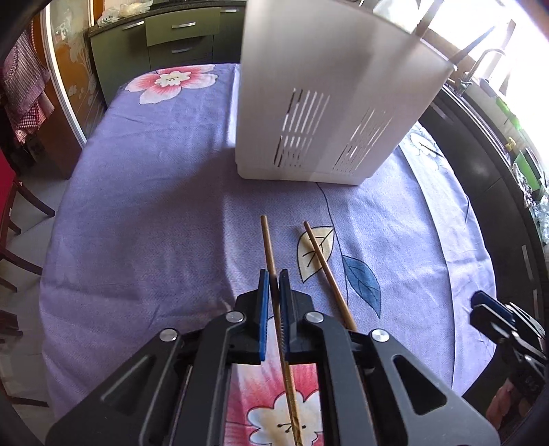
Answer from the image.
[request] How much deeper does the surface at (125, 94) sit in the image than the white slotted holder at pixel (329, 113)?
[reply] 10.8 cm
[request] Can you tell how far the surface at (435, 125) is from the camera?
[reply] 50.5 cm
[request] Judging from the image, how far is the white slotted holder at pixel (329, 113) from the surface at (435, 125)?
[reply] 70.6 cm
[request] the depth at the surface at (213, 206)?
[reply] 16.7 cm
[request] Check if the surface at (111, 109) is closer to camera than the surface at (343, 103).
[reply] no
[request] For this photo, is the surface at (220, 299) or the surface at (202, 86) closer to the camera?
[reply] the surface at (220, 299)
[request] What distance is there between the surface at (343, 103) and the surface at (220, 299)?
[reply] 15.4 cm
